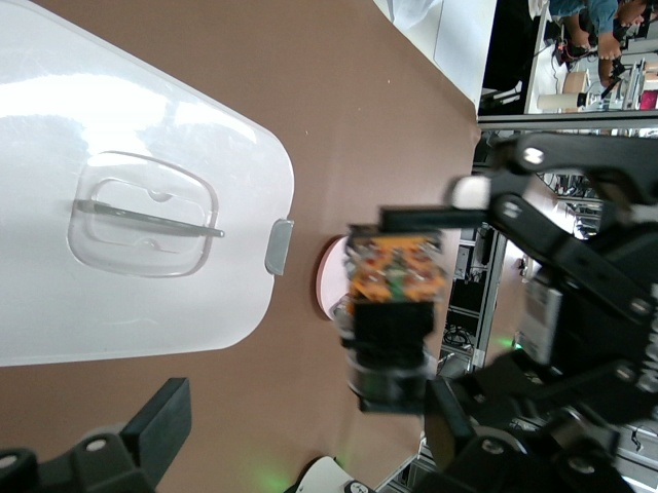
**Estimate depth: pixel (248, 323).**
17.3 inches.

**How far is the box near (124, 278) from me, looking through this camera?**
12.7 inches.

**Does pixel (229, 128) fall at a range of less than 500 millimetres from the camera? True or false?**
True.

